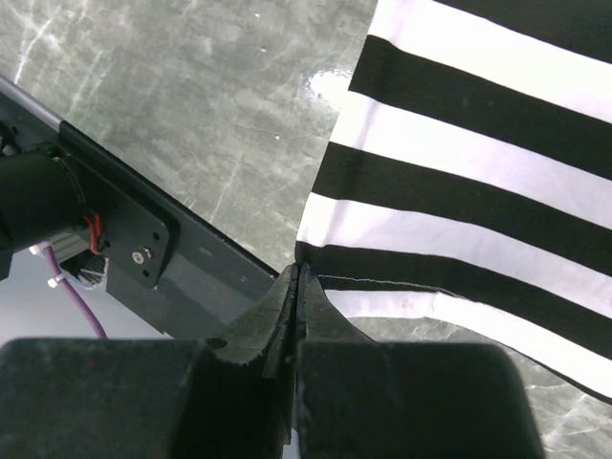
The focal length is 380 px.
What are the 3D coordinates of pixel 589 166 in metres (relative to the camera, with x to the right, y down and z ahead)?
(0.115, -0.025, 0.155)

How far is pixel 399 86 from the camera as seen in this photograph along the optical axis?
16.9 centimetres

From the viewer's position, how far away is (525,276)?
0.181 metres

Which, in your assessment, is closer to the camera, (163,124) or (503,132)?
(503,132)

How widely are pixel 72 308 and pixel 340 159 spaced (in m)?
0.327

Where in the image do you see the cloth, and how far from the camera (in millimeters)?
(478, 143), 166 millimeters

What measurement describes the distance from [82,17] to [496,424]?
0.952ft

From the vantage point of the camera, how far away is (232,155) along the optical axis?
224 millimetres

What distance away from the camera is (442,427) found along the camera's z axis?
29 millimetres

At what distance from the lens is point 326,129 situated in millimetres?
194

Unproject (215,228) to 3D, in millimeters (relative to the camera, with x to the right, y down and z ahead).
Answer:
(-66, 0, 254)

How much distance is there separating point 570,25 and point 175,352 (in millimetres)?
174

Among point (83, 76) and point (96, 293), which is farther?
point (96, 293)

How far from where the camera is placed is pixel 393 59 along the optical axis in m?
0.166

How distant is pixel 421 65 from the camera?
0.163m

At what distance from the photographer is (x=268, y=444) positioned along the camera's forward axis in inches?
2.85

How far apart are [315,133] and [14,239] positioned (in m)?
0.201

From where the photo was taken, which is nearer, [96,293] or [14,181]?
[14,181]
